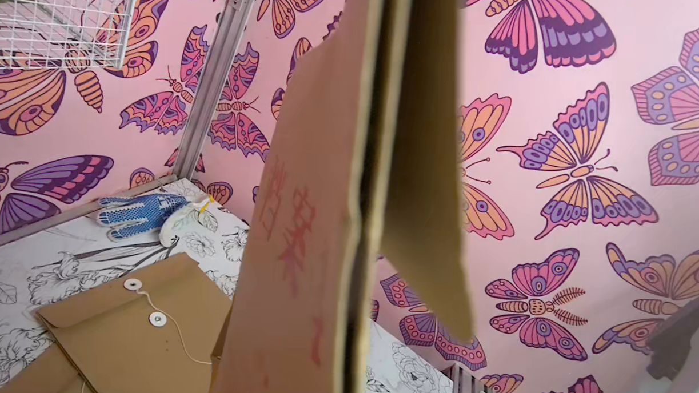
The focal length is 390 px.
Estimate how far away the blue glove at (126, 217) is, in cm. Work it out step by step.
Actual size ≈ 12.7 cm
Opposite edges: (98, 220), (173, 213)
Size in pixels = √((173 − 98)² + (220 − 213)²) = 75 px
Distance = focal length × actual size ÷ size in pixels = 390 × 12.7 ÷ 75 = 66.0 cm
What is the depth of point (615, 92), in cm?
58.5
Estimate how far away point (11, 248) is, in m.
0.537
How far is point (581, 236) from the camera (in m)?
0.661
